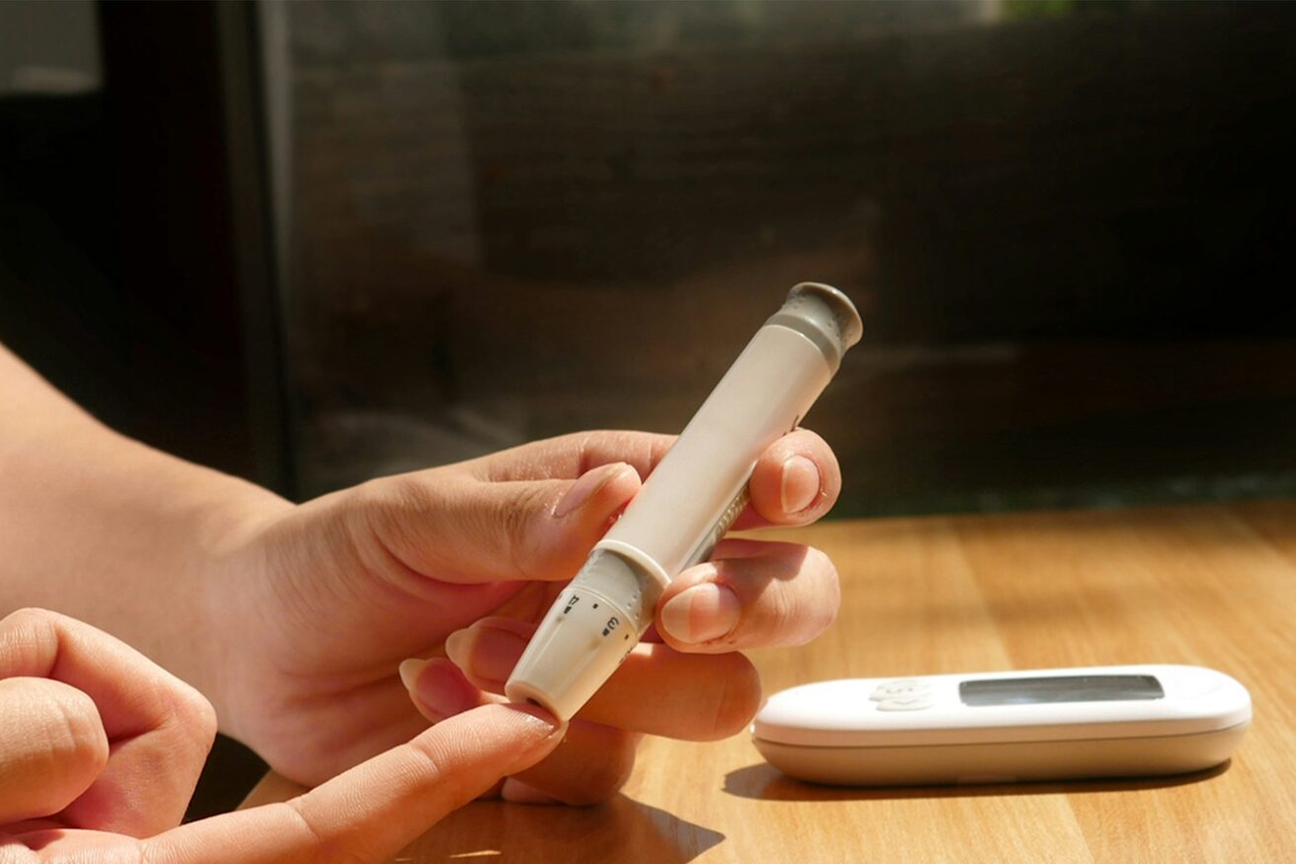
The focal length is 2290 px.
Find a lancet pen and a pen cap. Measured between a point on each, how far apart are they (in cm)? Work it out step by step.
Lancet pen: pixel (684, 500), depth ~ 42.6 cm
Pen cap: pixel (822, 319), depth ~ 44.0 cm
Offset across the image ~ 4.5 cm
Depth offset = 44.0 - 42.6 = 1.4 cm
Distance = sqrt(offset across the image**2 + depth offset**2) = sqrt(4.5**2 + 1.4**2) = 4.7 cm
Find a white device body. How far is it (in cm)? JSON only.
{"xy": [1006, 724], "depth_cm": 45.0}
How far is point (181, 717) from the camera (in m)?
0.42
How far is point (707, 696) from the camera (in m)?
0.45
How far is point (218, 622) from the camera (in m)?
0.52
